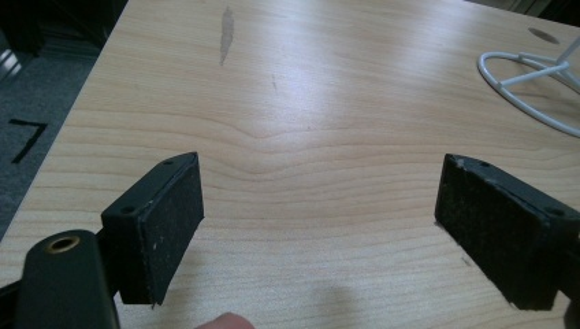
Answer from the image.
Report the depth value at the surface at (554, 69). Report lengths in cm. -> 28.0cm
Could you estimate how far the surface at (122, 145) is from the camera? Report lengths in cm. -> 14.1cm
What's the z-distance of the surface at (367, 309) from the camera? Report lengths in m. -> 0.117m
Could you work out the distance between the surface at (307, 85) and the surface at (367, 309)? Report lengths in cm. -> 14.6cm
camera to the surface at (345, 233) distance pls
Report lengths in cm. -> 13.8cm
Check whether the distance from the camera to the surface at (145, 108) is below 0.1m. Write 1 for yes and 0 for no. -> 0
